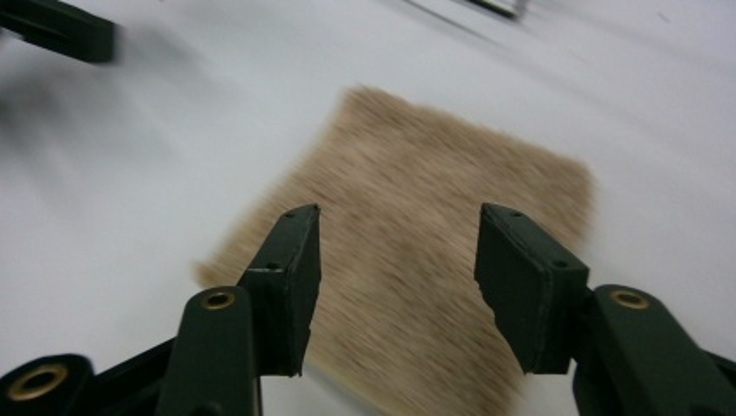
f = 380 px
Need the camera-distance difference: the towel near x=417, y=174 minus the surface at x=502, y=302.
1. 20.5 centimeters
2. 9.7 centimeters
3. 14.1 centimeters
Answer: 2. 9.7 centimeters
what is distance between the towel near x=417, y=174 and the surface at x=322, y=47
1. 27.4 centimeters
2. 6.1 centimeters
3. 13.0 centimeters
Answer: 3. 13.0 centimeters
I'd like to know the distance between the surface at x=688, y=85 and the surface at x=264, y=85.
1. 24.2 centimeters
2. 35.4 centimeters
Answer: 1. 24.2 centimeters
